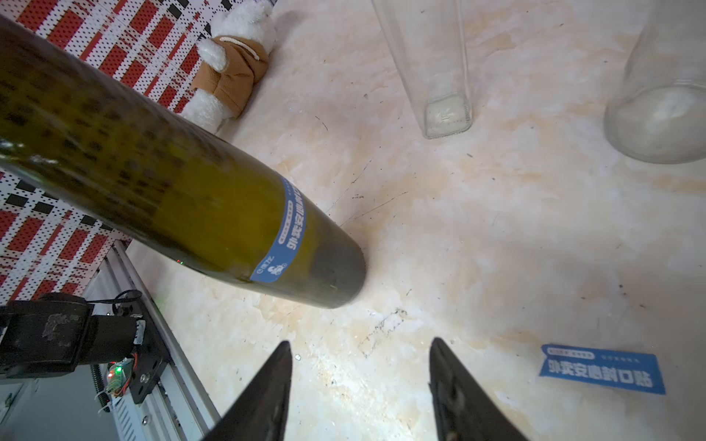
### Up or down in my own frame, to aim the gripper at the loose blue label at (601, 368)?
down

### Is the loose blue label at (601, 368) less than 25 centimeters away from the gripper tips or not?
yes

